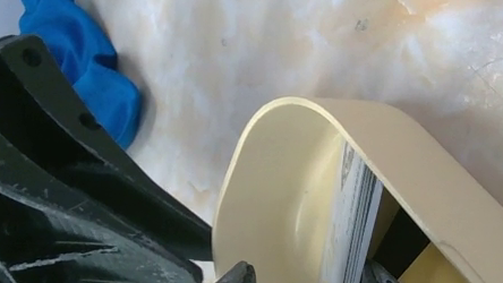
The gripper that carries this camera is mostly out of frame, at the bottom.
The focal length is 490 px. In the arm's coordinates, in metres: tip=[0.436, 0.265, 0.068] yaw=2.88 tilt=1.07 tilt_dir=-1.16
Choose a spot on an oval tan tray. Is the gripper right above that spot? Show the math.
Oval tan tray: at (272, 215)
Spot straight below the gripper: (379, 255)
Gap right in the picture ≈ -0.049 m
Gap up in the picture ≈ 0.010 m
Picture right, in the arm's axes = (cos(yaw), sin(yaw)) = (cos(2.88), sin(2.88)) = (-0.966, 0.259)
Picture up, in the arm's axes = (-sin(yaw), cos(yaw)) = (-0.259, -0.966)
Move = gap right × picture right + gap up × picture up = -0.049 × (-0.966, 0.259) + 0.010 × (-0.259, -0.966) = (0.045, -0.022) m
Target = tip + move = (0.436, 0.265) + (0.045, -0.022) = (0.481, 0.243) m
Distance to move = √(0.045² + (-0.022)²) = 0.050 m
Lined up (within 0.02 m)? 0.050 ≥ 0.02, so no
